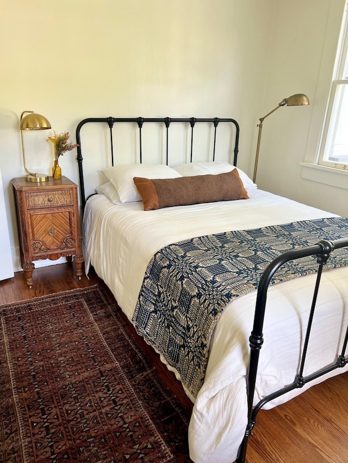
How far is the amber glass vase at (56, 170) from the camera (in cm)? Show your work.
Edge pixels: (56, 159), (56, 178)
Real size ~ 14.5 cm
Size in pixels = 178 - 159 = 19 px
Focal length ~ 340 px
Depth = focal length * real size / size in pixels = 340 * 14.5 / 19 = 259.5 cm
